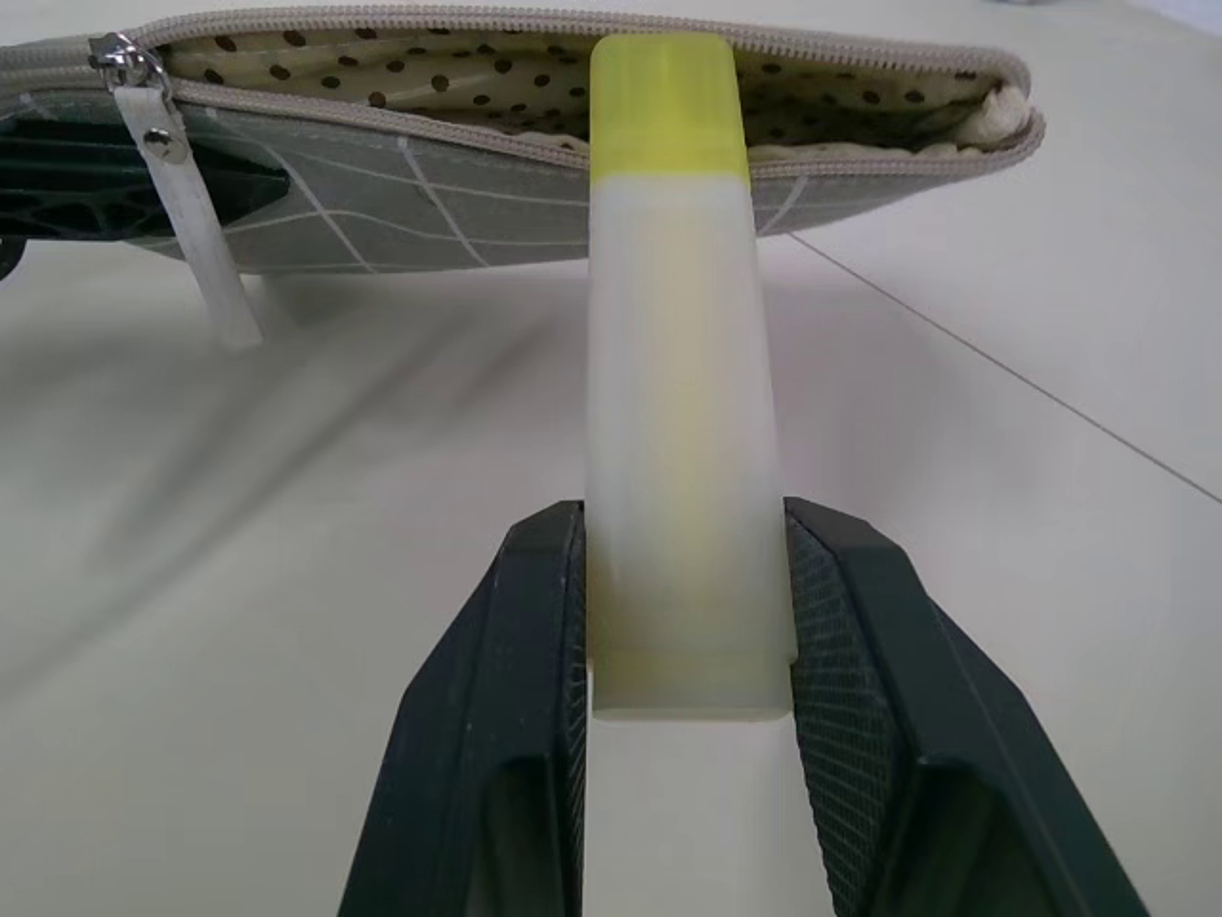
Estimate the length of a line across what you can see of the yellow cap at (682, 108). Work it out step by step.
Actual size ≈ 2.3 cm
Edges: (591, 111), (740, 107)
Apparent size = √((740 − 591)² + (111 − 107)²) = 149 px
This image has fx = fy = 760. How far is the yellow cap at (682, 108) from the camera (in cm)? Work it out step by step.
Distance = focal length × actual size ÷ apparent size = 760 × 2.3 ÷ 149 = 11.7 cm
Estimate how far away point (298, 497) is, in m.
0.205
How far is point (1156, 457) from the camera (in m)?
0.251
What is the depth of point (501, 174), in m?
0.141
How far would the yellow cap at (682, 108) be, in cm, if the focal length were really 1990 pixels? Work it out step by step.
Distance = focal length × actual size ÷ apparent size = 1990 × 2.3 ÷ 149 = 30.7 cm
